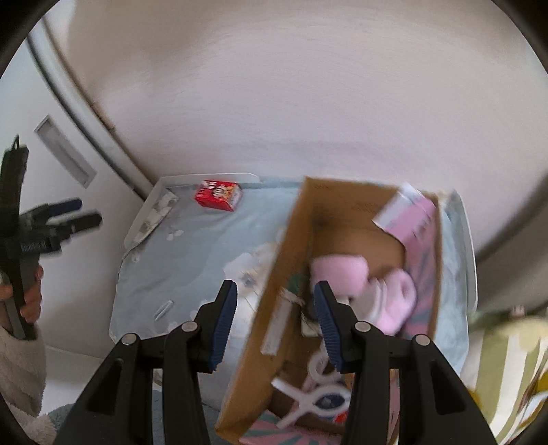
Query: Am I right that pixel (328, 208) is closer to the camera than pixel (409, 308), or not?
Result: no
Query: Am I right that pixel (204, 387) is closer to the camera than pixel (214, 328), or not?
Result: no
Query: Am I right that pixel (216, 378) is closer to the camera than pixel (263, 161), or not?
Result: yes
Query: Work out how far pixel (231, 264) is from the camera's viewpoint. In cm, please. A rough figure will do.
Result: 35
Query: Please estimate how far pixel (231, 264) lies from pixel (263, 161). In cm, please. A rough figure will do.
Result: 18
